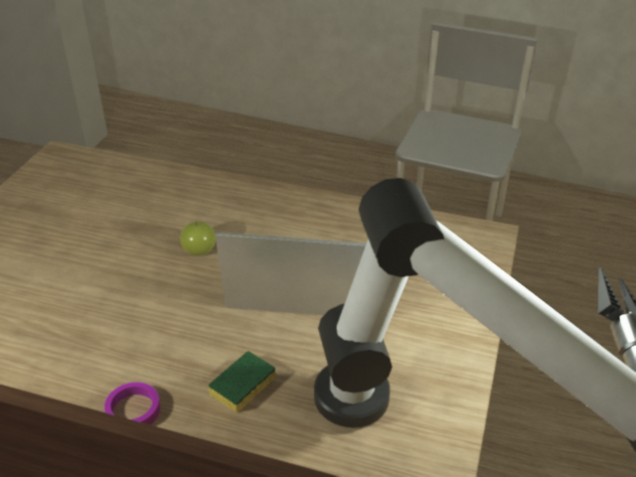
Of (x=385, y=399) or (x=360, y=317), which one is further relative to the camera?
(x=385, y=399)

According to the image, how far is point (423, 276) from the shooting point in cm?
117.0

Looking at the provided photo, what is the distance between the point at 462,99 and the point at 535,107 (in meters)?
0.339

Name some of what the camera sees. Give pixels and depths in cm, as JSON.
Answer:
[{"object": "laptop", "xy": [286, 272], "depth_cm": 152.7}]

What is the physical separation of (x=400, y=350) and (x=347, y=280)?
17.8 centimetres

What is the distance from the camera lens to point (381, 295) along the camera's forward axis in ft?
4.018

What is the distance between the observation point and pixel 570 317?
294.5cm

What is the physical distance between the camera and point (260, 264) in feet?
4.985

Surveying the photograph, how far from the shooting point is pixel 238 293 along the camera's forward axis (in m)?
1.587

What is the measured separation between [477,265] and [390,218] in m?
0.150

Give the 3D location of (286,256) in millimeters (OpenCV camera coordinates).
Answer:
(-62, 36, 1495)

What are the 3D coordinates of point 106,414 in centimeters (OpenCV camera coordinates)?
(-21.7, 18.1, 77.9)

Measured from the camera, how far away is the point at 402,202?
1.157 metres

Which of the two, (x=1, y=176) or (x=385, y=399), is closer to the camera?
(x=385, y=399)

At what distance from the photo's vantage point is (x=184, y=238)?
5.646ft

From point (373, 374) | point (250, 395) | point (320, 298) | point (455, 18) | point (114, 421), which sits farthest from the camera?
point (455, 18)

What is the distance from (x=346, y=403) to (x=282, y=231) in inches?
22.53

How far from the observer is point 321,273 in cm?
151.8
